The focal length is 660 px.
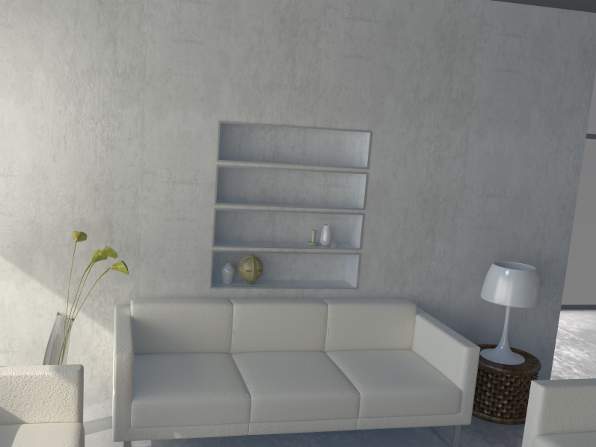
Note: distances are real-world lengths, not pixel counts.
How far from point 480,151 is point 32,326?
2.91 meters

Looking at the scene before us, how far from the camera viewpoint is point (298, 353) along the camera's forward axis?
3.83 m

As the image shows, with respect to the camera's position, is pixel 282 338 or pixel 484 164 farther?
pixel 484 164

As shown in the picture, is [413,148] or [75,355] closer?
[75,355]

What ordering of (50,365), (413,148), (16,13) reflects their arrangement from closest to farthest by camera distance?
(50,365), (16,13), (413,148)

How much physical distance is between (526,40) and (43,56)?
287 cm

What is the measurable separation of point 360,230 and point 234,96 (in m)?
1.13

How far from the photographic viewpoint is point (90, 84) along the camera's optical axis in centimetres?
357

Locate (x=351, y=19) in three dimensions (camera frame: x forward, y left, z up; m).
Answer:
(3.89, -0.31, 1.18)

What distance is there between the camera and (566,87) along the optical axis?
4.34 meters

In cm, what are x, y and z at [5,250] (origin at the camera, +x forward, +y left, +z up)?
(359, 161, -15)

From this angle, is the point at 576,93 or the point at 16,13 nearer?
the point at 16,13

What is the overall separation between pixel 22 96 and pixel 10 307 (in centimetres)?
117

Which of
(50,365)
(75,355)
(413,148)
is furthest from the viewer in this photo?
(413,148)

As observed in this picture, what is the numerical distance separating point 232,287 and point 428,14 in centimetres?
201

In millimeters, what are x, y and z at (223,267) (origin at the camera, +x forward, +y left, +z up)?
(4043, 459, -273)

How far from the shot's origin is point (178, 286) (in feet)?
12.7

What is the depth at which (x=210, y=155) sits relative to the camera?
12.5 ft

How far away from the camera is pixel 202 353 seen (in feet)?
12.2

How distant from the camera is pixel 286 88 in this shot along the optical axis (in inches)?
152

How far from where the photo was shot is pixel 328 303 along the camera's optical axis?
3.94 meters

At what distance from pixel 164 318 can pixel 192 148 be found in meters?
0.98

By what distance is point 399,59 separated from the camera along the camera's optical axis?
4010 mm
